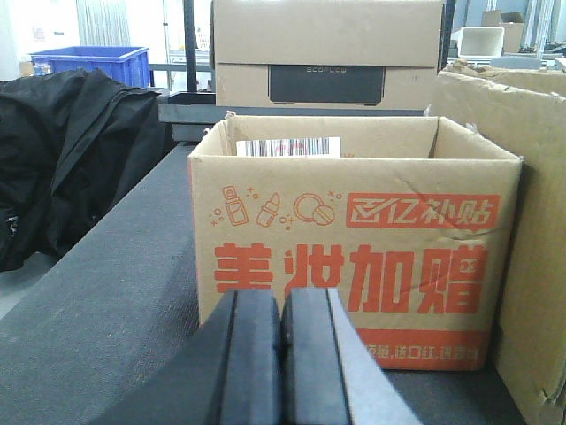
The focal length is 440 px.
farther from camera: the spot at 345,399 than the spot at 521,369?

No.

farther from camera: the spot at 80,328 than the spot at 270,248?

Yes.

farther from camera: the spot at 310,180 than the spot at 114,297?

No.

